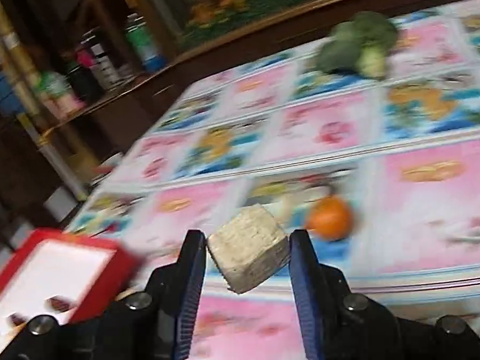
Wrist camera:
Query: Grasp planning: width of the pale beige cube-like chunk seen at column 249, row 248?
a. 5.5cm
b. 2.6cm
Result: b. 2.6cm
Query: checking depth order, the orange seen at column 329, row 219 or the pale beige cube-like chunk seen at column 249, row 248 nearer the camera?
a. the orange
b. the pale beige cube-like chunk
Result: b. the pale beige cube-like chunk
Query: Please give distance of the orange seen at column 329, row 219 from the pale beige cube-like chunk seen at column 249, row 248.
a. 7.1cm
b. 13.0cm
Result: b. 13.0cm
